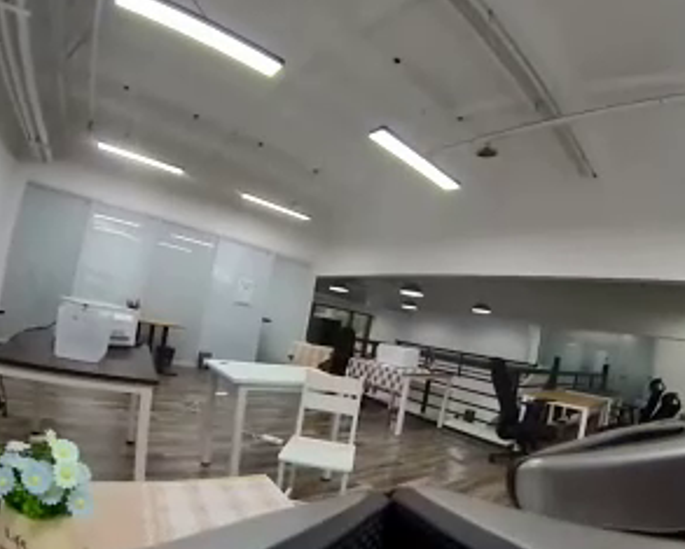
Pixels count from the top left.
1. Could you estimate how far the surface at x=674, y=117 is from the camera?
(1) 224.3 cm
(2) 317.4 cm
1
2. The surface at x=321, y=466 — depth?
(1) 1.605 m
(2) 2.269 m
1
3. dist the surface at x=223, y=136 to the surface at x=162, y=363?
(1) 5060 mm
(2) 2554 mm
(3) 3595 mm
3
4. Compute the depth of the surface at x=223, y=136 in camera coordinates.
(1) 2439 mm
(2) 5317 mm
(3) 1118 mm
2
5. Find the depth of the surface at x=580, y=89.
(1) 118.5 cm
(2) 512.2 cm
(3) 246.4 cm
3
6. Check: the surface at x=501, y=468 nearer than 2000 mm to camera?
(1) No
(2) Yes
1
